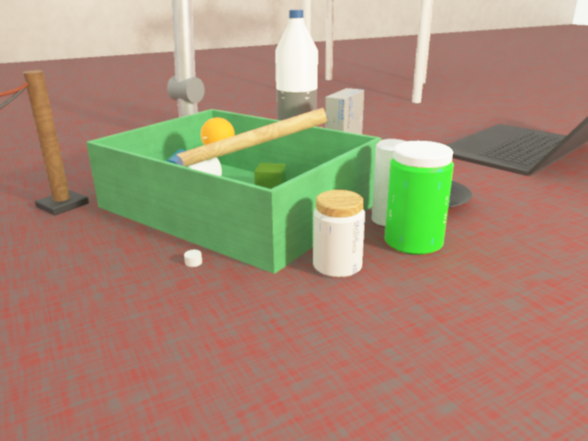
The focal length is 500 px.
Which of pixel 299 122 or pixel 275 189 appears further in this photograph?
pixel 299 122

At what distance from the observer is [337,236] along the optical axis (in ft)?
2.09

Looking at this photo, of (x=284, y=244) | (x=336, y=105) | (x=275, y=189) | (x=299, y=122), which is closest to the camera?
(x=275, y=189)

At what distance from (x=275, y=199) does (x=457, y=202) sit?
38.5cm

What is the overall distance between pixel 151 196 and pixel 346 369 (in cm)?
43.8

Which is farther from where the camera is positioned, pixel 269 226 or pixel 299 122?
pixel 299 122

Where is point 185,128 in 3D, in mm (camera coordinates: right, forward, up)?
(-219, 1008, 186)

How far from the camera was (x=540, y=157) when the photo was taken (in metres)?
1.08

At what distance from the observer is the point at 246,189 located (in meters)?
0.66

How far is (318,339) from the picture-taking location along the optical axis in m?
0.55

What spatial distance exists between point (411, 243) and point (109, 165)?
50.1 centimetres

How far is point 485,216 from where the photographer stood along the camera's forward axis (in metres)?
0.84

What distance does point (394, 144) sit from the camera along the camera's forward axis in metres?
0.76

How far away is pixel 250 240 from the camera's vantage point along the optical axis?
0.69m

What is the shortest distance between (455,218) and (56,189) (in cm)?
68.8

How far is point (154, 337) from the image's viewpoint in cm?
56.0

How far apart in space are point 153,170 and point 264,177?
216 millimetres

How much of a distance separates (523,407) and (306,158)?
600 millimetres

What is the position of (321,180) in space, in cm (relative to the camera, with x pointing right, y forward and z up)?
(3.9, 72.2, 5.8)

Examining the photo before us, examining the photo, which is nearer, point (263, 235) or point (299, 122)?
point (263, 235)

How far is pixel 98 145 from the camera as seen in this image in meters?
0.83

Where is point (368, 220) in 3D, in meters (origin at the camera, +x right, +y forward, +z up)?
(0.125, 0.832, -0.001)

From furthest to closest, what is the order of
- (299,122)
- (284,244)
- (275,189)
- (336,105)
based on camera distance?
(336,105) → (299,122) → (284,244) → (275,189)
